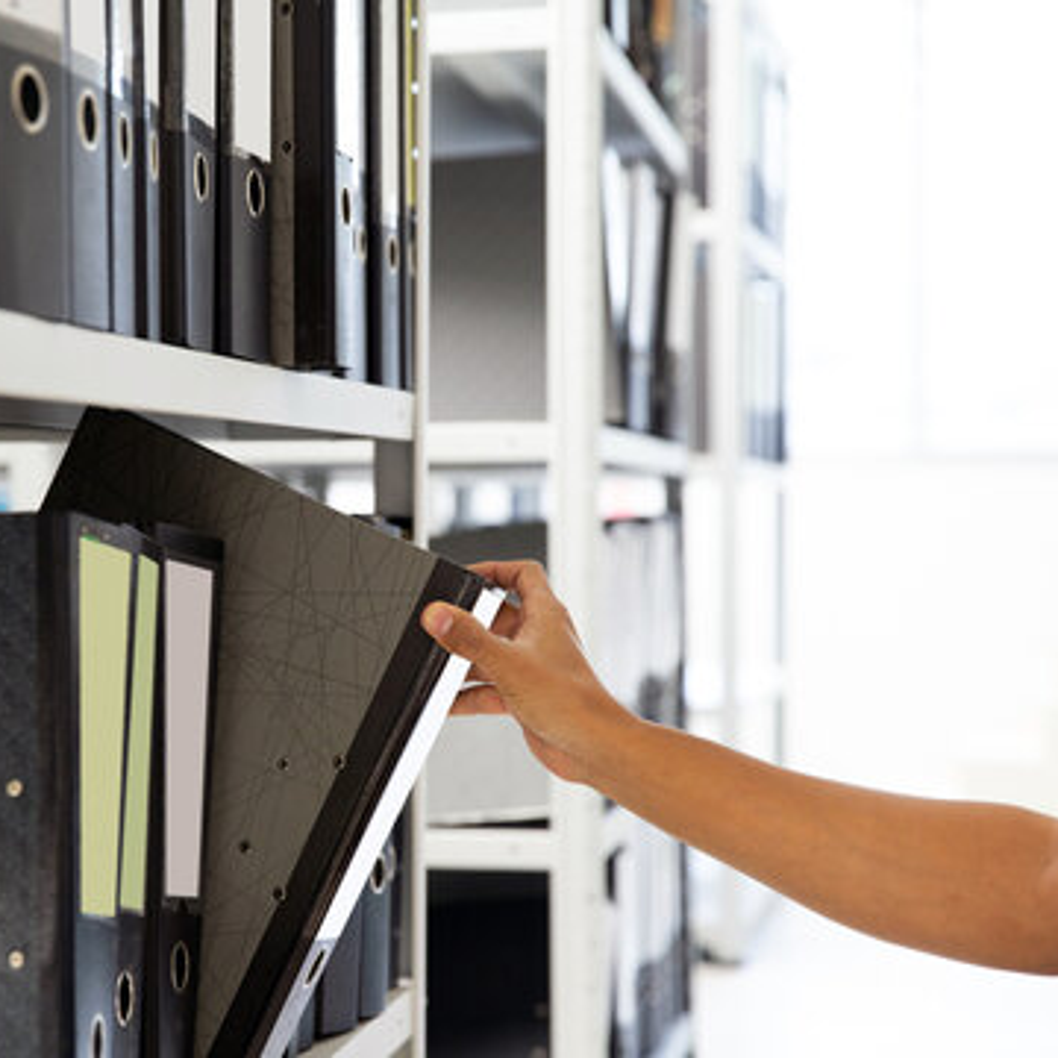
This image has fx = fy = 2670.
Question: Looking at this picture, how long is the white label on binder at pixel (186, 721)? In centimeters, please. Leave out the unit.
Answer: 18

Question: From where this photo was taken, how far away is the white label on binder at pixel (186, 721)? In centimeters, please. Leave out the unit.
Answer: 150

